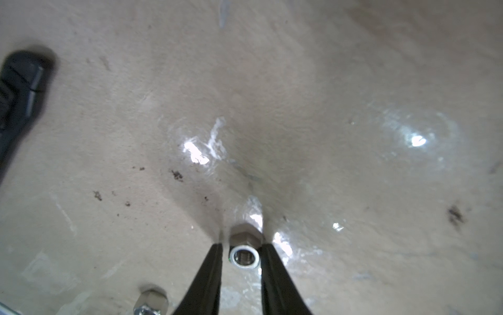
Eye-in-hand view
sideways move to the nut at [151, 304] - 58 mm left
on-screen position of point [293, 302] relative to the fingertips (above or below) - below
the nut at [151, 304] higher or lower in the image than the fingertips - lower
